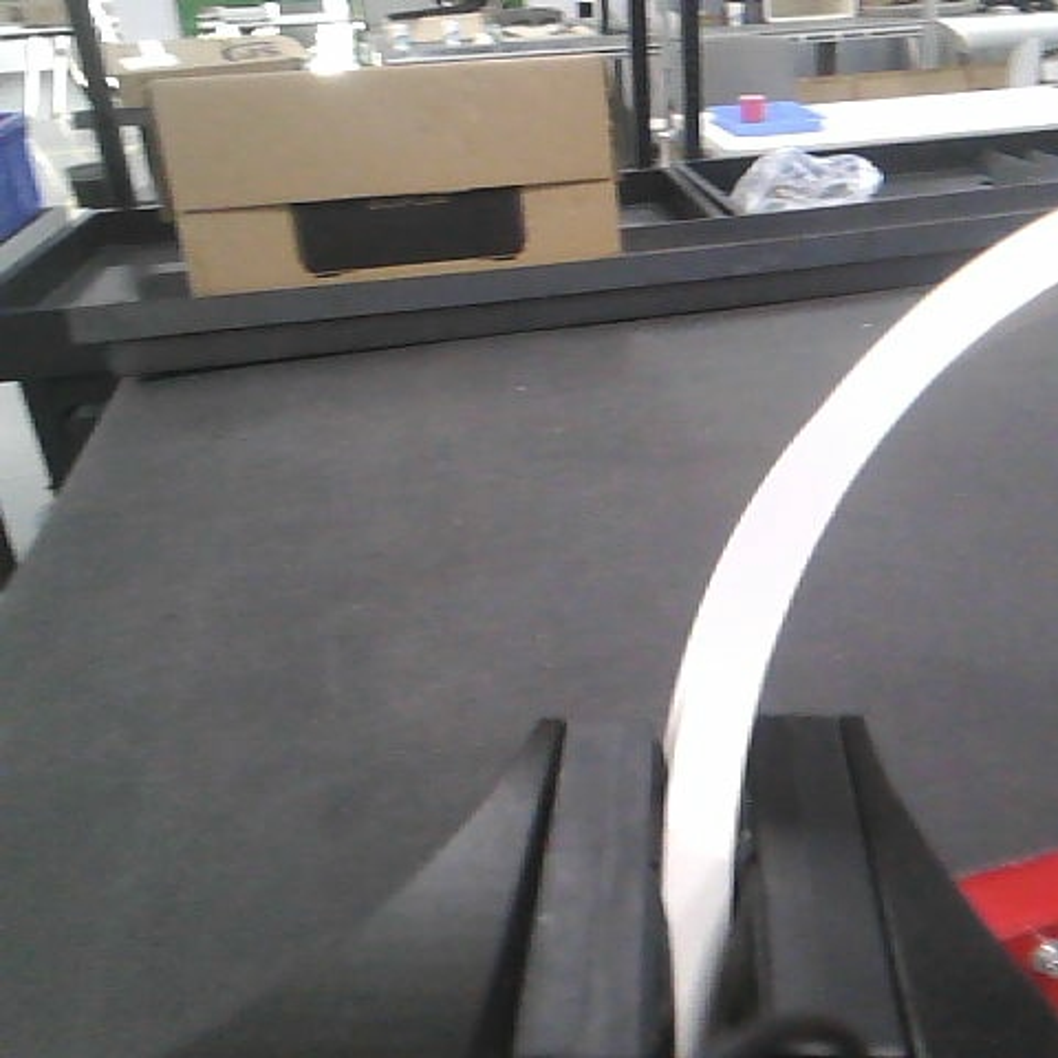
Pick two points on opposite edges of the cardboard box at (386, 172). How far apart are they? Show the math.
Actual size ≈ 21.1 cm
Endpoints: (378, 69), (394, 276)
Size in the image = √((394 - 378)² + (276 - 69)²) = 208 px
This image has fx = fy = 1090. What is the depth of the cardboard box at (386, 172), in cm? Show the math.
Distance = focal length · actual size / size in the image = 1090 · 21.1 / 208 = 110.6 cm
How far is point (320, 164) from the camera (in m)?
1.123
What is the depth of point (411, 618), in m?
0.740
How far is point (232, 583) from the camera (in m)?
0.794
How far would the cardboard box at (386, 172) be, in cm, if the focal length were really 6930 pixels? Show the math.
Distance = focal length · actual size / size in the image = 6930 · 21.1 / 208 = 703.0 cm
